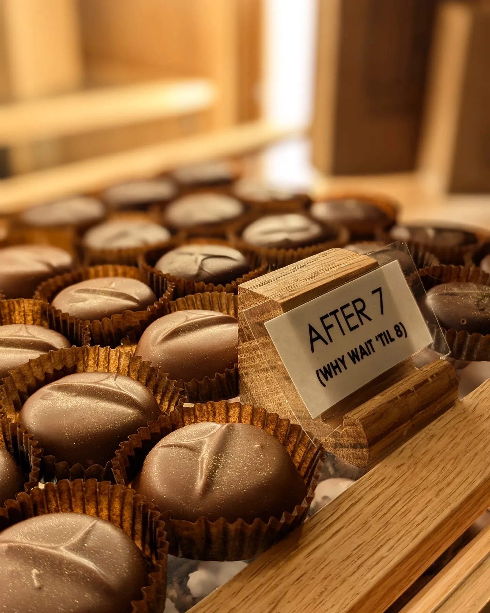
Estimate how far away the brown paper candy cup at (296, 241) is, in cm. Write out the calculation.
Edge pixels: (228, 235), (349, 238)
Actual size ~ 4.3 cm
Size in pixels = sqrt((349 - 228)**2 + (238 - 235)**2) = 121 px
Focal length ~ 680 px
Distance = focal length * actual size / size in pixels = 680 * 4.3 / 121 = 24.2 cm
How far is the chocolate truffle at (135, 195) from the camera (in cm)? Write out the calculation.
Edge pixels: (104, 199), (177, 188)
Actual size ~ 3.4 cm
Size in pixels = sqrt((177 - 104)**2 + (199 - 188)**2) = 74 px
Distance = focal length * actual size / size in pixels = 680 * 3.4 / 74 = 31.2 cm
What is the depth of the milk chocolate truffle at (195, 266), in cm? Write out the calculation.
Edge pixels: (158, 260), (247, 268)
Actual size ~ 2.9 cm
Size in pixels = sqrt((247 - 158)**2 + (268 - 260)**2) = 89 px
Distance = focal length * actual size / size in pixels = 680 * 2.9 / 89 = 22.2 cm
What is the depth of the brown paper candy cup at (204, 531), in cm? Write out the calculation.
Edge pixels: (111, 467), (321, 467)
Actual size ~ 4.5 cm
Size in pixels = 321 - 111 = 210 px
Distance = focal length * actual size / size in pixels = 680 * 4.5 / 210 = 14.6 cm
